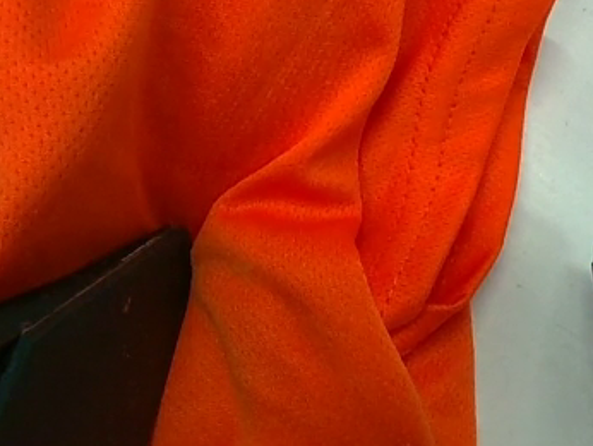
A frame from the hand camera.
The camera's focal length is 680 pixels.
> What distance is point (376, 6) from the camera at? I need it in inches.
around 5 inches
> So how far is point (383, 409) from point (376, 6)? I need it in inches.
around 3 inches
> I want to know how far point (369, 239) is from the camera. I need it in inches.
around 6 inches
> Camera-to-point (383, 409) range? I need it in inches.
around 5 inches
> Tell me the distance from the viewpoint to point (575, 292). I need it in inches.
around 6 inches
